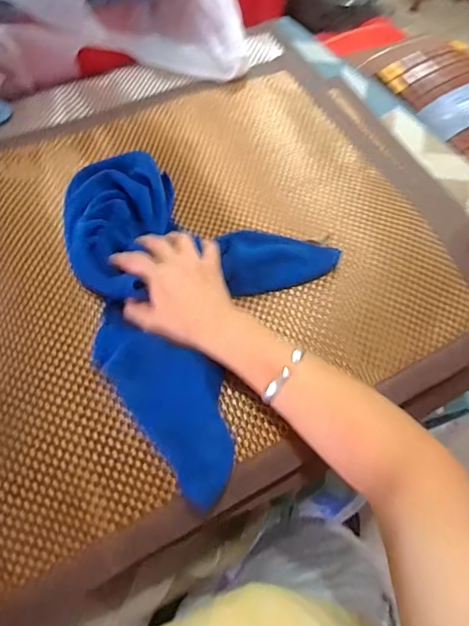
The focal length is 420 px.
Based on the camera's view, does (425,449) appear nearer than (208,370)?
Yes

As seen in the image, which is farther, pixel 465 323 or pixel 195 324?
pixel 465 323

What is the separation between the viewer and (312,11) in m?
0.93

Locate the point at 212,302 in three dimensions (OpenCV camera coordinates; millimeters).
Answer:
(-19, -15, 397)

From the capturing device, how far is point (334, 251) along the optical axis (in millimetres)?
449

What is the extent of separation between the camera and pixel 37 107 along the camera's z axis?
60.1 centimetres

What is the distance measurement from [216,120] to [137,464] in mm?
439

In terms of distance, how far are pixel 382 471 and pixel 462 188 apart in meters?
0.38

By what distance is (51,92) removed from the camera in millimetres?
620

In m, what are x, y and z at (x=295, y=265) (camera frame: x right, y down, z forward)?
(0.067, -0.056, 0.455)

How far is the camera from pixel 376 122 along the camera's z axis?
57.2cm

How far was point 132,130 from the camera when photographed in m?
0.57

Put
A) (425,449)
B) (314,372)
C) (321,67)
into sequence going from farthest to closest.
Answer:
(321,67)
(314,372)
(425,449)

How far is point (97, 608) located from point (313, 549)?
1.077 ft

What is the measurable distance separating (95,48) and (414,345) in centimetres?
58.5

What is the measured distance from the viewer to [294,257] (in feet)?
1.49

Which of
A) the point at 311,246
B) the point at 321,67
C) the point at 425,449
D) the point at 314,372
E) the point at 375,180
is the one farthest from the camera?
the point at 321,67

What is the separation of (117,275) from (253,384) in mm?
167

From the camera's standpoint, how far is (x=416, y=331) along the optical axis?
47.3 cm

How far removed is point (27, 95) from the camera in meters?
0.62

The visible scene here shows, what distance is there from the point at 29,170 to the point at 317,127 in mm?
389

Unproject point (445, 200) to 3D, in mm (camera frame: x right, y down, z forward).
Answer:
(271, -145, 510)

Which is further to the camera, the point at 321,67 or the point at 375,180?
the point at 321,67
